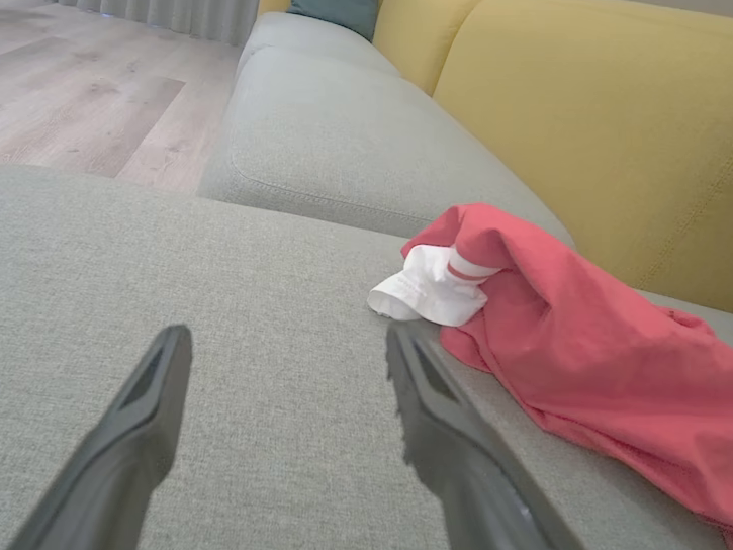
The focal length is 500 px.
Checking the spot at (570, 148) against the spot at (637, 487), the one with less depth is the spot at (637, 487).
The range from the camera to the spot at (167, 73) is 2.30 m.
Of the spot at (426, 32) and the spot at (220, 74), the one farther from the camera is the spot at (220, 74).
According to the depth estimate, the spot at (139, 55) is 2.46 m from the camera.
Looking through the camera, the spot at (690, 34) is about 0.79 m away.
